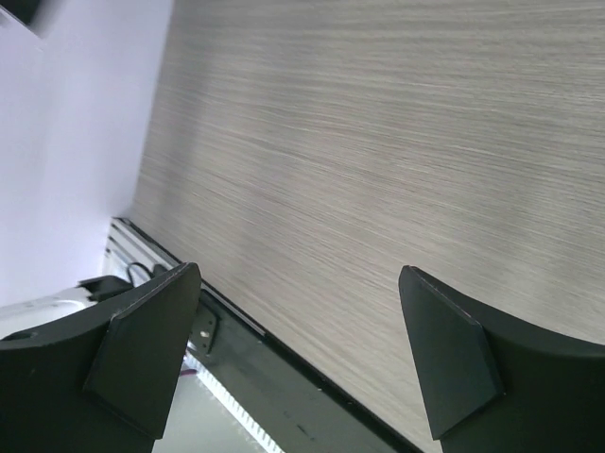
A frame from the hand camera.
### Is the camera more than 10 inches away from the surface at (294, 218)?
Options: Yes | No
Yes

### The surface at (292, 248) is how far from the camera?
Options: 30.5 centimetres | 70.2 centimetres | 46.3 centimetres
46.3 centimetres

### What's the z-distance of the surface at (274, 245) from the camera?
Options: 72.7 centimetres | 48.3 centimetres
48.3 centimetres

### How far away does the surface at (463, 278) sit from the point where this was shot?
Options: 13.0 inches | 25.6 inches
13.0 inches

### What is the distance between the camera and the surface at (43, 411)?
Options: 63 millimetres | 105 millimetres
63 millimetres

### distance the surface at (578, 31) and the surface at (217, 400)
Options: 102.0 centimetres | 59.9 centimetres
59.9 centimetres

